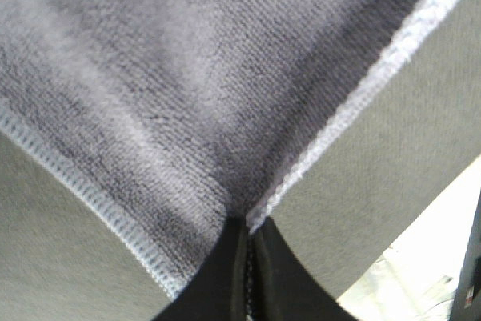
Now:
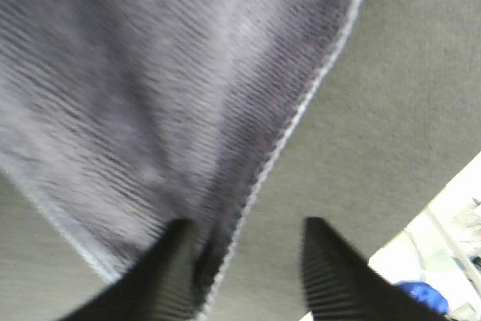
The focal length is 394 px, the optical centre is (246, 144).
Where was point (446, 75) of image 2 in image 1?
[382, 153]
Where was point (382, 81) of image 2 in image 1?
[332, 153]
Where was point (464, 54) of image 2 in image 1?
[394, 138]
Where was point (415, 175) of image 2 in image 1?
[361, 233]
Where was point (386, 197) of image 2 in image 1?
[338, 250]
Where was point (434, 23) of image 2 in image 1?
[369, 114]
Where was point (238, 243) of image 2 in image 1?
hidden
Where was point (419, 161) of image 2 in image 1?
[364, 221]
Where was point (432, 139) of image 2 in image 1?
[373, 203]
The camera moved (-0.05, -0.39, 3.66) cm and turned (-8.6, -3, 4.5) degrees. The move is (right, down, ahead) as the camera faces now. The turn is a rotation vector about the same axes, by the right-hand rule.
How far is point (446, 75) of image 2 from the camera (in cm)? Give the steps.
In image 1: (382, 153)
Lens distortion: small
Without the rotation = (382, 153) rotated by (8.6, 3, -4.5) degrees = (405, 81)
Shift in x = 405 - 446 = -41 px
Pixels from centre = 405 - 246 = 159 px
Depth = (focal length × move right - pixels from centre × move ahead) / shift = (394 × (-0.05) - 159 × 3.66) / (-41) = (-19.7 - 581.94) / (-41) = -601.64 / (-41) = 14.7 cm
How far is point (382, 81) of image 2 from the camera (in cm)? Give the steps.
In image 1: (332, 153)
Lens distortion: small
Without the rotation = (332, 153) rotated by (8.6, 3, -4.5) degrees = (353, 86)
Shift in x = 353 - 382 = -29 px
Pixels from centre = 353 - 246 = 107 px
Depth = (focal length × move right - pixels from centre × move ahead) / shift = (394 × (-0.05) - 107 × 3.66) / (-29) = (-19.7 - 391.62) / (-29) = -411.32 / (-29) = 14.2 cm
